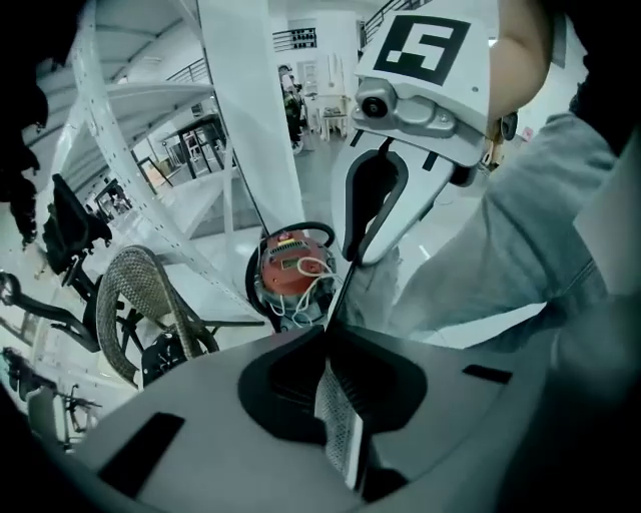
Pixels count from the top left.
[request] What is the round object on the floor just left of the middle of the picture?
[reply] It is a red and black machine that looks like a canister vacuum cleaner, with a pale cord bundled on it.
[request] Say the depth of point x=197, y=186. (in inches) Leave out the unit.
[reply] 22.7
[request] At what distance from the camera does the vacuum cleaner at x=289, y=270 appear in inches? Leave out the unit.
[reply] 18.5
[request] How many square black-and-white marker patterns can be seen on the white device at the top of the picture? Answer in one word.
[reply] One
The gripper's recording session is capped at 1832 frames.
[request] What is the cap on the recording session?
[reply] 1832 frames
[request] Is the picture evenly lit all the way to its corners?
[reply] No, the middle is bright but the corners fade to black.
